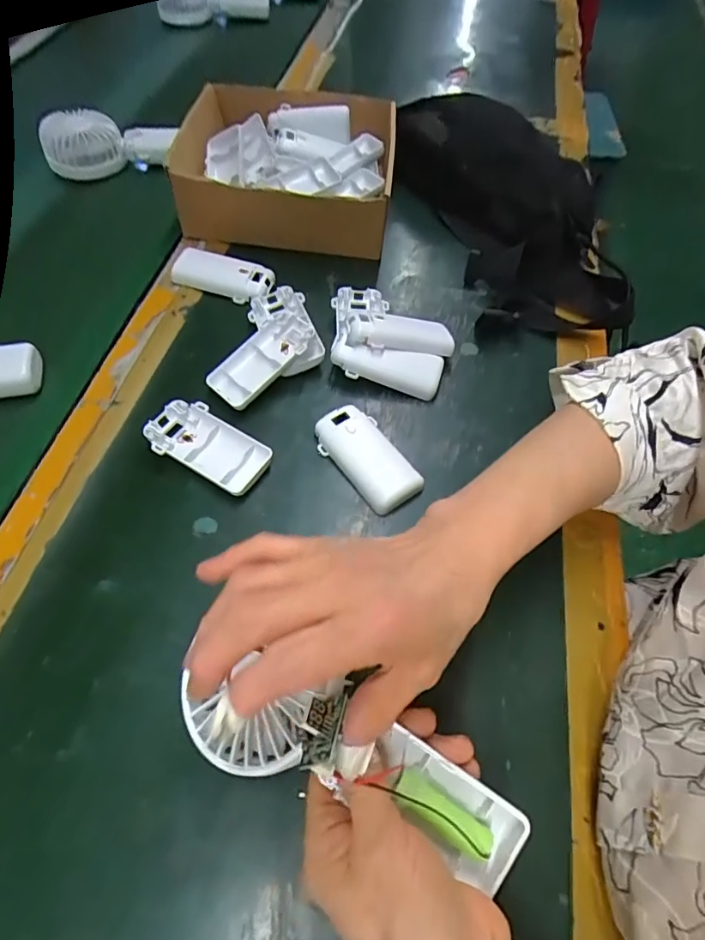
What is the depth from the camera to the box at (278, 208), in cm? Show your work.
Edges: (168, 167), (394, 167)
True size across the line of sight ≈ 24.5 cm
Size in pixels = 394 - 168 = 226 px
Focal length ≈ 490 px
Distance from the camera = focal length × true size / size in pixels = 490 × 24.5 / 226 = 53.1 cm
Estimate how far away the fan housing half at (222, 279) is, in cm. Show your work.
Edges: (174, 262), (270, 291)
True size across the line of sight ≈ 9.6 cm
Size in pixels = √((270 - 174)² + (291 - 262)²) = 100 px
Distance from the camera = focal length × true size / size in pixels = 490 × 9.6 / 100 = 47.0 cm
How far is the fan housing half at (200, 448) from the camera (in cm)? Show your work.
Edges: (158, 413), (257, 481)
True size across the line of sight ≈ 9.2 cm
Size in pixels = √((257 - 158)² + (481 - 413)²) = 120 px
Distance from the camera = focal length × true size / size in pixels = 490 × 9.2 / 120 = 37.6 cm
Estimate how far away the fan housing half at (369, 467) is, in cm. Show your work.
Edges: (327, 413), (403, 503)
True size across the line of sight ≈ 9.1 cm
Size in pixels = √((403 - 327)² + (503 - 413)²) = 118 px
Distance from the camera = focal length × true size / size in pixels = 490 × 9.1 / 118 = 37.8 cm
